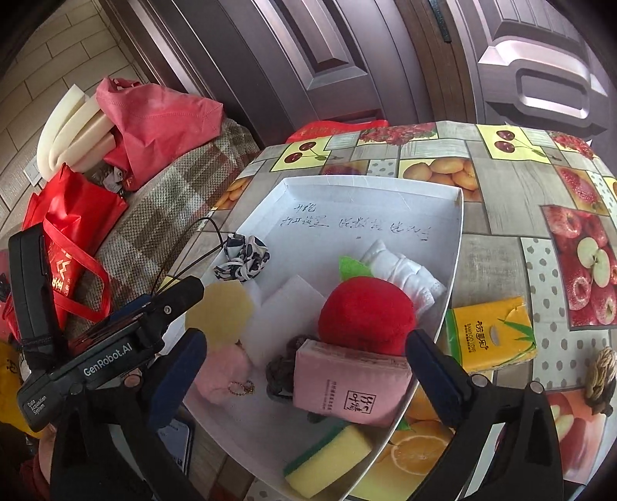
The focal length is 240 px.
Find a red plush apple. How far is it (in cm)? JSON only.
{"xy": [367, 313], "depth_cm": 14.4}
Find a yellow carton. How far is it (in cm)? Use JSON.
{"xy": [489, 334], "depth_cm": 12.6}
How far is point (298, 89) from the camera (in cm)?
64.0
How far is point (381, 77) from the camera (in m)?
0.503
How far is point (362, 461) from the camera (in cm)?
10.6
